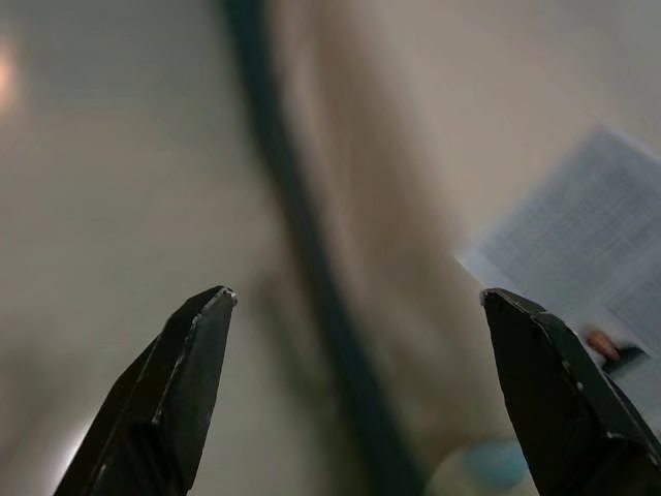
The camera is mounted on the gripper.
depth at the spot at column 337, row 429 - 82 centimeters
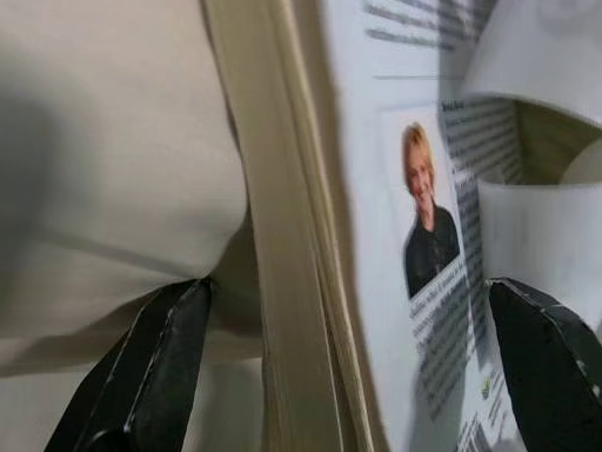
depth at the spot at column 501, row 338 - 10 centimeters
